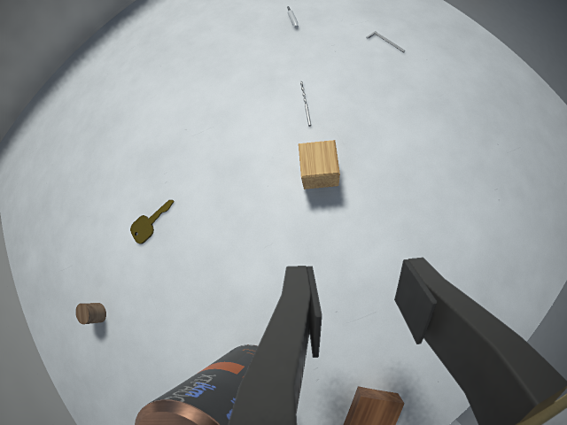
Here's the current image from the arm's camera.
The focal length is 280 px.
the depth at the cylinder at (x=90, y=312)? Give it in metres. 0.223
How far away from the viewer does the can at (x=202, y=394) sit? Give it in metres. 0.108
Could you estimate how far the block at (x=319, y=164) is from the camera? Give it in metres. 0.217
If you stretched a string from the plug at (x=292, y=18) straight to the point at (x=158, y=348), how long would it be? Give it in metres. 0.396
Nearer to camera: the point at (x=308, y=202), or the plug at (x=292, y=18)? point at (x=308, y=202)
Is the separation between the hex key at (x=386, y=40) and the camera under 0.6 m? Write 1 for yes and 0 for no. 1
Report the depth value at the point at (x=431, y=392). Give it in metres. 0.186
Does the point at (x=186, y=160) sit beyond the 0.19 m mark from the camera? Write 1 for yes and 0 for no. 1
